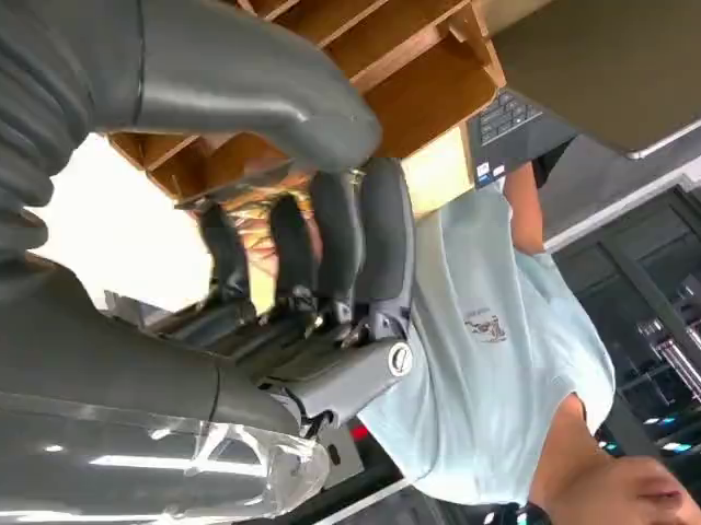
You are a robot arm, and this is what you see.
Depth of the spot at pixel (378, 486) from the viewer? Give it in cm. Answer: 97.8 cm or so.
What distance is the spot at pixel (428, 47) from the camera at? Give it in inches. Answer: It's roughly 12.1 in from the lens.
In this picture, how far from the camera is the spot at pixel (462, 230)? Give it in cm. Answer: Estimated at 69.7 cm.
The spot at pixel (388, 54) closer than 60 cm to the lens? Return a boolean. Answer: true
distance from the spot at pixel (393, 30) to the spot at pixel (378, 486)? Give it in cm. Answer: approx 93.2 cm
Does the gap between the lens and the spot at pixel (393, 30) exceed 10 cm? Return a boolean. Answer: true
